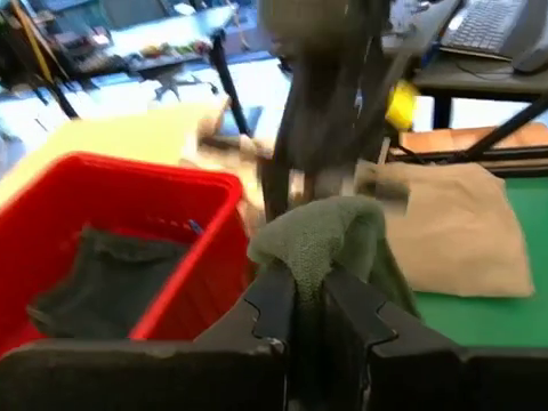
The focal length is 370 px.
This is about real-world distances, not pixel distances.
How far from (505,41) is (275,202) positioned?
0.870 m

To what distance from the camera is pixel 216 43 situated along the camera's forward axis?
6.946 feet

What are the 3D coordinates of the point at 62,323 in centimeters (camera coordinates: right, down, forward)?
(-35.2, 19.7, 59.5)

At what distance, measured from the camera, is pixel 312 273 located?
0.092 m

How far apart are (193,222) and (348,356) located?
0.659 metres

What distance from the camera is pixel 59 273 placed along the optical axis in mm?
749

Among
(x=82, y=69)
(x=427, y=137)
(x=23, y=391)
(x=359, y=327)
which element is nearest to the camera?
(x=23, y=391)

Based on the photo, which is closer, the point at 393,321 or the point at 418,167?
the point at 393,321

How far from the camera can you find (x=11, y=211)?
0.651 meters

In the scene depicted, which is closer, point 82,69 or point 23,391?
point 23,391

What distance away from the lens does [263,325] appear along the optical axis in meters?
0.065

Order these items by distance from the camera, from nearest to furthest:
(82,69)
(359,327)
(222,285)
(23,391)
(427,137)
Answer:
(23,391) → (359,327) → (222,285) → (427,137) → (82,69)

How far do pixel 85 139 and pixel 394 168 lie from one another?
107.2cm

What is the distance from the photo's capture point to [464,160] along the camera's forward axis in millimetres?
764

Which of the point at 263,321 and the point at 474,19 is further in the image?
the point at 474,19

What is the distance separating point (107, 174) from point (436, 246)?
2.031 ft

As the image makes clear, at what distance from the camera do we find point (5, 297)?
0.654 m

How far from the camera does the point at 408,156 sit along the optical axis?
792 millimetres

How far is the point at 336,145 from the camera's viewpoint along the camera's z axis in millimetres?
288

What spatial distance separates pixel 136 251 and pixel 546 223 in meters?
0.718

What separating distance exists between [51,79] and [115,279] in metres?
2.110

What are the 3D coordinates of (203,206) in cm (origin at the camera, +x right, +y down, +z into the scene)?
(-12.6, 0.1, 65.8)

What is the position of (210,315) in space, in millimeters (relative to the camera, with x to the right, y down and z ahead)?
(-95, 165, 547)
